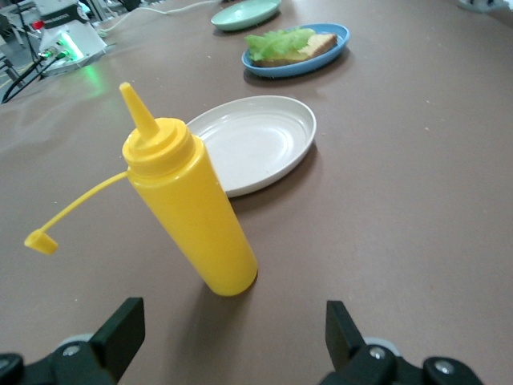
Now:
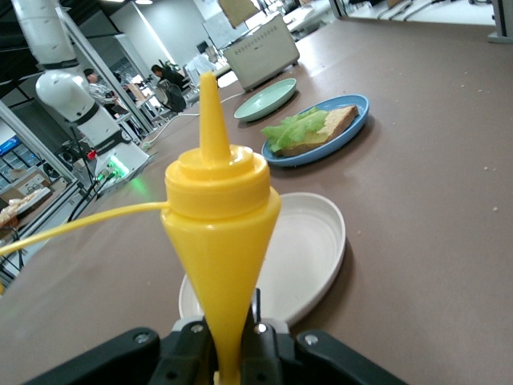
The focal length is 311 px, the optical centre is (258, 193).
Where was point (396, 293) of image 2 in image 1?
[346, 174]
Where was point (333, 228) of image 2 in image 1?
[304, 128]
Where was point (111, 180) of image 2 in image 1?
[60, 60]
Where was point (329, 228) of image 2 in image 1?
[301, 127]
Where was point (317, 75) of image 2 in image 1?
[300, 1]
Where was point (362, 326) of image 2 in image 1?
[317, 193]
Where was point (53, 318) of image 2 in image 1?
[9, 179]
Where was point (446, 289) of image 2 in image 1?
[381, 174]
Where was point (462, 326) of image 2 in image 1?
[386, 195]
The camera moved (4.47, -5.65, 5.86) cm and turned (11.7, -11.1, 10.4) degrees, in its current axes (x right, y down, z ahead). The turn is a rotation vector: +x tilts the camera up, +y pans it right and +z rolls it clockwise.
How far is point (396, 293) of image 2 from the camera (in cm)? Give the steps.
In image 1: (346, 174)
Lens distortion: small
Without the rotation = (346, 174) rotated by (-11.7, 11.1, -10.4) degrees = (417, 216)
Parallax in y = 216 - 293 = -77 px
Pixels from centre = 216 - 193 = 23 px
Depth = (focal length · move down - pixels from centre · move ahead) / parallax = (311 · (-5.65) - 23 · 5.86) / (-77) = (-1757.15 - 134.78) / (-77) = -1891.93 / (-77) = 24.6 cm
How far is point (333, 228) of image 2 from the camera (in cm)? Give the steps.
In image 1: (304, 128)
Lens distortion: small
Without the rotation = (304, 128) rotated by (-11.7, 11.1, -10.4) degrees = (359, 178)
Parallax in y = 178 - 228 = -50 px
Pixels from centre = 178 - 193 = -15 px
Depth = (focal length · move down - pixels from centre · move ahead) / parallax = (311 · (-5.65) - (-15) · 5.86) / (-50) = (-1757.15 - (-87.9)) / (-50) = -1669.25 / (-50) = 33.4 cm
